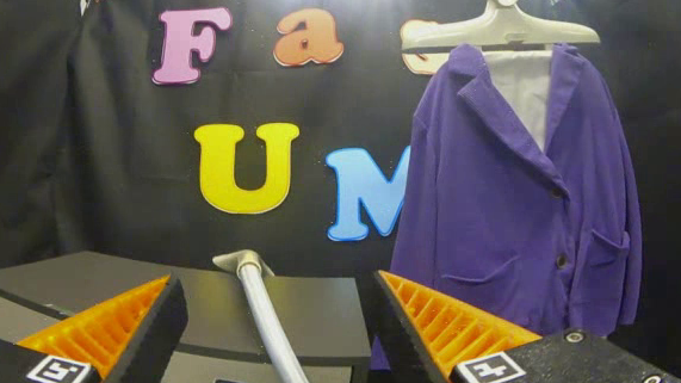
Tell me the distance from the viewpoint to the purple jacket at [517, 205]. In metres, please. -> 0.555 m
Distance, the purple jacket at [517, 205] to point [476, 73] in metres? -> 0.241 m
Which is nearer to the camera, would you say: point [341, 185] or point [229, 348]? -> point [229, 348]
